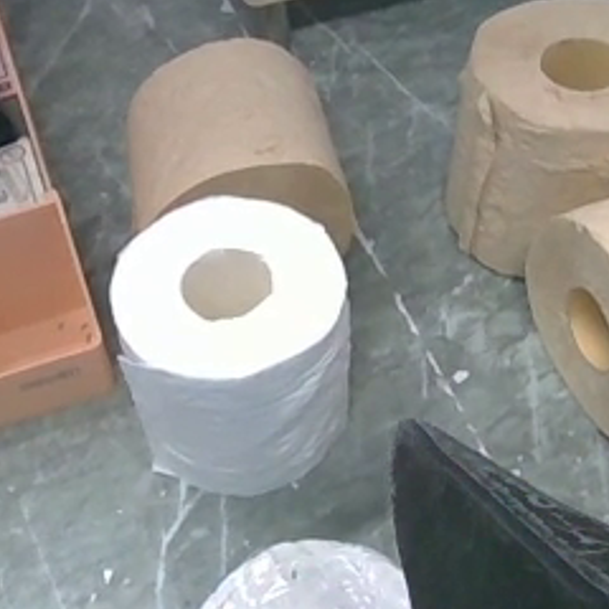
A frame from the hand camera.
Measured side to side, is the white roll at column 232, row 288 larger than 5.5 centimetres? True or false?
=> True.
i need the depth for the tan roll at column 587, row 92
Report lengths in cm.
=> Approx. 47.8 centimetres.
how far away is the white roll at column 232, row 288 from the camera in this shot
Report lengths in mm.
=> Approx. 457 millimetres.
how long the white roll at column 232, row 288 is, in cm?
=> Approx. 14.5 centimetres.
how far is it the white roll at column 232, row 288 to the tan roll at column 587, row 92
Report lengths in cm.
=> Approx. 19.9 centimetres.
